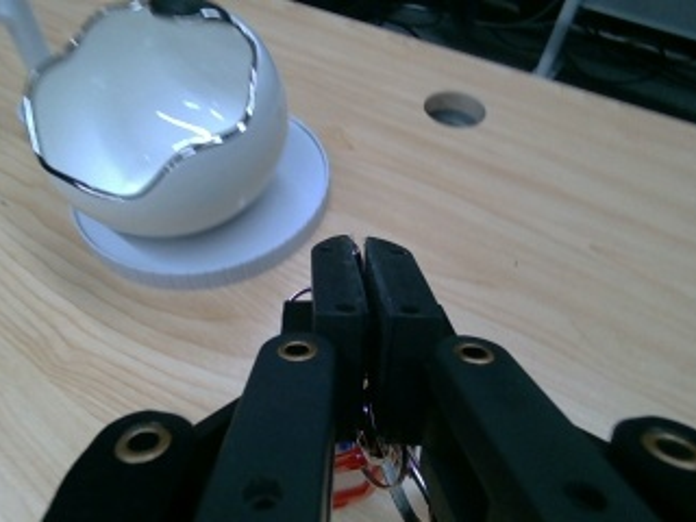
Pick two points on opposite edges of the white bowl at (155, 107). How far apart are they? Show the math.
True size ~ 13.4 cm
Edges: (27, 119), (286, 119)
Size in the image = 286 - 27 = 259 px
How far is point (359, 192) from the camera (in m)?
0.322
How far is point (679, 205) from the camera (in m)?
0.316
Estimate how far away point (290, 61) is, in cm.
42.4
